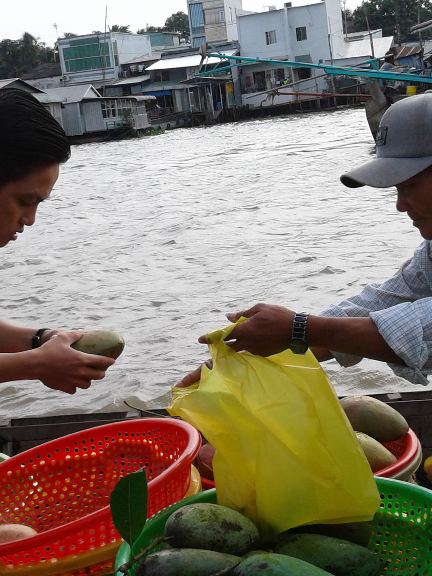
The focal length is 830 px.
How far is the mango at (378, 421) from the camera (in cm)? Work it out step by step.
Edges: (340, 402), (407, 432)
Real size ≈ 24.1 cm
Apparent size = √((407 − 340)² + (432 − 402)²) = 73 px
Distance from the camera = focal length × real size ÷ apparent size = 830 × 24.1 ÷ 73 = 274.0 cm
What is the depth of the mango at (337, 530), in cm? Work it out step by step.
Edges: (284, 534), (370, 533)
Real size ≈ 17.6 cm
Apparent size = √((370 − 284)² + (534 − 533)²) = 86 px
Distance from the camera = focal length × real size ÷ apparent size = 830 × 17.6 ÷ 86 = 169.9 cm
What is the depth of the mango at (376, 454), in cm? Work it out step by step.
Edges: (358, 431), (376, 472)
Real size ≈ 13.0 cm
Apparent size = √((376 − 358)² + (472 − 431)²) = 45 px
Distance from the camera = focal length × real size ÷ apparent size = 830 × 13.0 ÷ 45 = 239.8 cm
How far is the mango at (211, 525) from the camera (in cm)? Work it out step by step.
Edges: (164, 525), (259, 536)
Real size ≈ 18.6 cm
Apparent size = √((259 − 164)² + (536 − 525)²) = 96 px
Distance from the camera = focal length × real size ÷ apparent size = 830 × 18.6 ÷ 96 = 160.8 cm
